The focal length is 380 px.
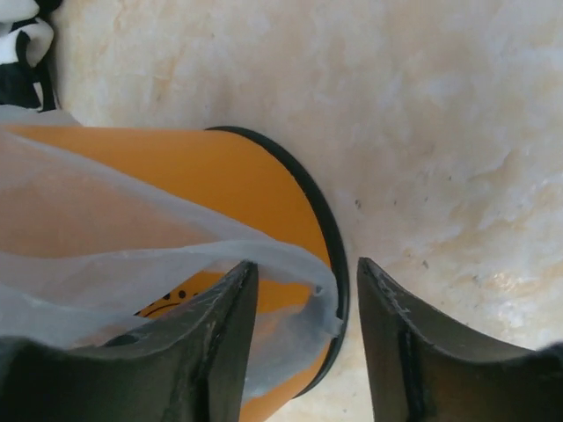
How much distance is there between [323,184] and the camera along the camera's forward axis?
0.259 meters

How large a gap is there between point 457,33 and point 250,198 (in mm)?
142

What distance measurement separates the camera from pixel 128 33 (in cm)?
37.8

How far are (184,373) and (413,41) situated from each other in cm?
20.7

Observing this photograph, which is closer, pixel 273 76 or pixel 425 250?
pixel 425 250

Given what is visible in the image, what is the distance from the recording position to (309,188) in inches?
10.18

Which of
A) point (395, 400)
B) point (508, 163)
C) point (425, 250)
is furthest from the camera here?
point (425, 250)

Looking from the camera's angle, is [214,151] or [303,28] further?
[303,28]

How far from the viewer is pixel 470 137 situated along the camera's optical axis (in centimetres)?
19.5

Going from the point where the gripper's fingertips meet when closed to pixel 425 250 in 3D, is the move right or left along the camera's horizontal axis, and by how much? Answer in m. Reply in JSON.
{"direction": "right", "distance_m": 0.075}

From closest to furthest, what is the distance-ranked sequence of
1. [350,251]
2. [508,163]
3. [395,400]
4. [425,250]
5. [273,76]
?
[395,400], [508,163], [425,250], [350,251], [273,76]

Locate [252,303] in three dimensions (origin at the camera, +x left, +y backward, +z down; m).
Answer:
(0.010, -0.135, 0.033)

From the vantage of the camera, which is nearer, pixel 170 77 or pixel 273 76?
pixel 273 76

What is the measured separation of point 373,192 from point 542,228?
9.5 centimetres

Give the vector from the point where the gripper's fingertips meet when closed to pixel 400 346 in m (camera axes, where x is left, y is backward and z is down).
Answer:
(-0.015, 0.070, 0.007)

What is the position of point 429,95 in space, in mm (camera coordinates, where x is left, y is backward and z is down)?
(-83, -205, -65)

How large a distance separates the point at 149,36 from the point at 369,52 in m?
0.227

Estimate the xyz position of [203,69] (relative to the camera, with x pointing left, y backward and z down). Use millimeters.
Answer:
(63, -319, -116)

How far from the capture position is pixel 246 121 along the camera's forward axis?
0.296m

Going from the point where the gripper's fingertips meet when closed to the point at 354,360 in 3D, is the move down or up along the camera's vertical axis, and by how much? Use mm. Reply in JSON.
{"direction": "down", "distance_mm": 83}

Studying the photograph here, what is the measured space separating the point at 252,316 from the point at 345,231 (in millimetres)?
130

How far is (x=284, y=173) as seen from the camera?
0.253 m

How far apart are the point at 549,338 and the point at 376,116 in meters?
0.154

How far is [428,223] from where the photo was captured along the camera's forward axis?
8.47 inches

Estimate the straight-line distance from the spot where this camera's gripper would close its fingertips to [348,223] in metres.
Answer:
0.108

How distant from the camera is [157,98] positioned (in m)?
0.364

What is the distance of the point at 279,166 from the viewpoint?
256 mm
